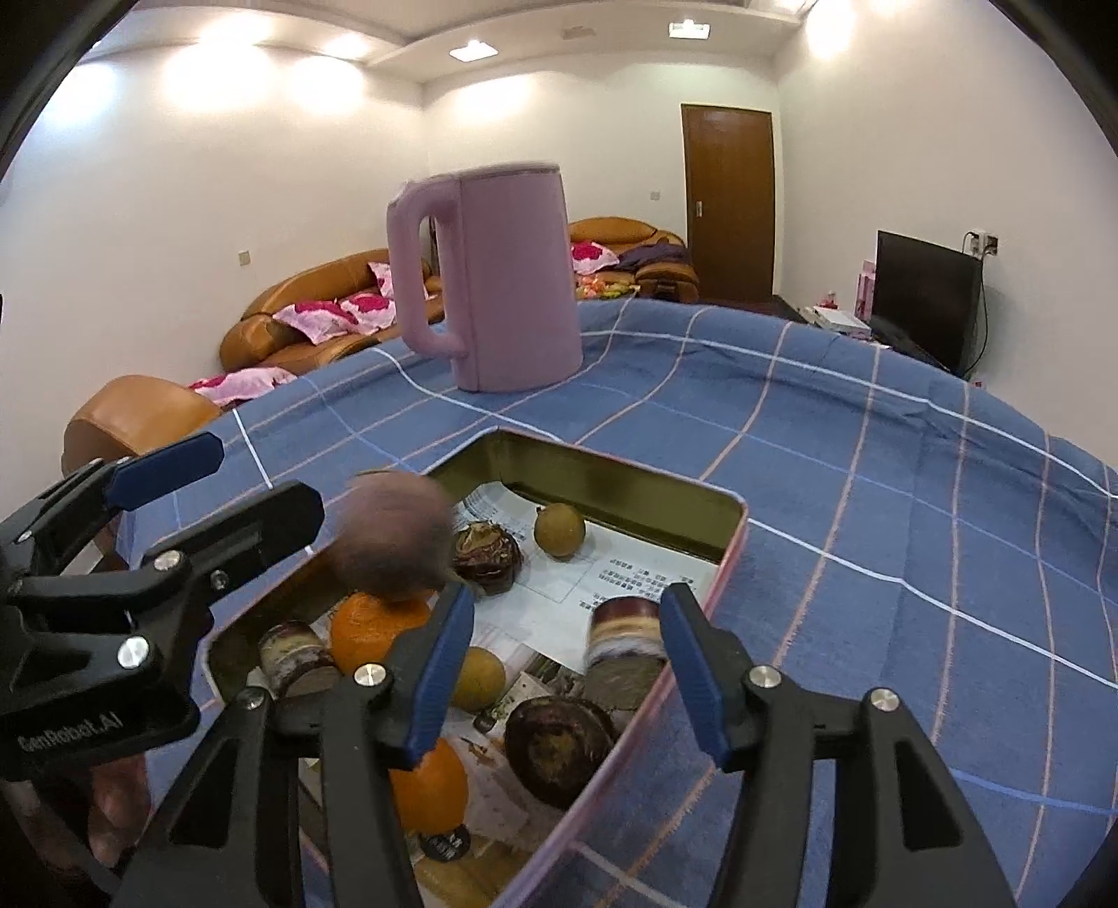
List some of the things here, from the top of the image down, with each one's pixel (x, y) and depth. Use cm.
1. brown wooden door: [729, 152], 295.6 cm
2. pink floral pillow: [588, 257], 310.1 cm
3. pink floral pillow: [381, 272], 267.0 cm
4. brown leather sofa: [678, 281], 290.8 cm
5. pink floral pillow: [372, 312], 220.9 cm
6. pink floral pillow: [320, 322], 190.3 cm
7. pink pitcher: [512, 323], 36.6 cm
8. brown leather sofa: [257, 339], 179.6 cm
9. pink floral pillow: [249, 383], 115.7 cm
10. rectangular metal tray: [708, 523], 19.1 cm
11. orange fruit: [364, 628], 14.4 cm
12. orange fruit: [431, 798], 10.0 cm

